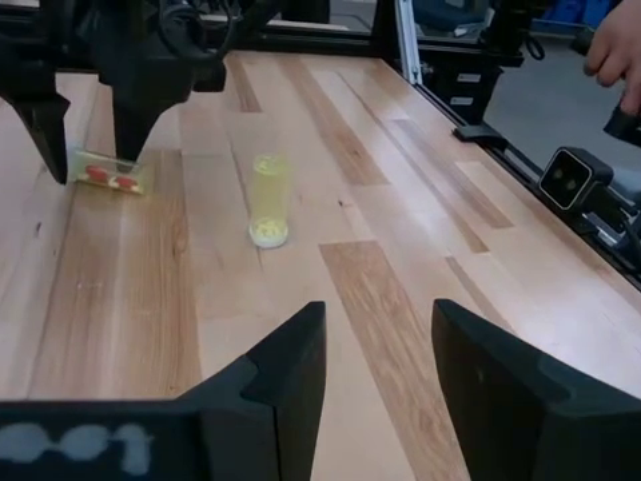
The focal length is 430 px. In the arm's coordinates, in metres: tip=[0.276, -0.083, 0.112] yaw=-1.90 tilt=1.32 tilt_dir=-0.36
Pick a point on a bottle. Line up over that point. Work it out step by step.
Bottle: at (111, 174)
Going straight down, the gripper lands: below the image
Error right in the image ≈ -0.175 m
Error up in the image ≈ 0.214 m
Image right, in the arm's axes = (cos(yaw), sin(yaw)) = (cos(-1.90), sin(-1.90)) = (-0.323, -0.946)
Image up, in the arm's axes = (-sin(yaw), cos(yaw)) = (0.946, -0.323)
Move = error right * image right + error up * image up = -0.175 * (-0.323, -0.946) + 0.214 * (0.946, -0.323) = (0.259, 0.096) m
New position = tip + move = (0.276, -0.083) + (0.259, 0.096) = (0.535, 0.013) m
Length of the move = sqrt(0.259^2 + 0.096^2) = 0.276 m
Lined up before the move (within 0.02 m)? 0.276 >= 0.02, so no
